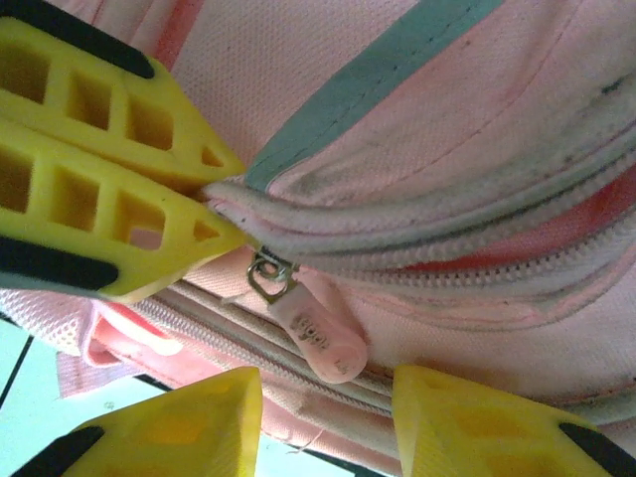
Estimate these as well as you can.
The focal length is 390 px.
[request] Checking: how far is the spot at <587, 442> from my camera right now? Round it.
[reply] Around 0.06 meters.
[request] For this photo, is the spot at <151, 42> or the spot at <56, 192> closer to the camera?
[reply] The spot at <56, 192>.
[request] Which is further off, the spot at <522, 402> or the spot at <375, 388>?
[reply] The spot at <375, 388>.
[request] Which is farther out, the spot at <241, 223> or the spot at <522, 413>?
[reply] The spot at <241, 223>.
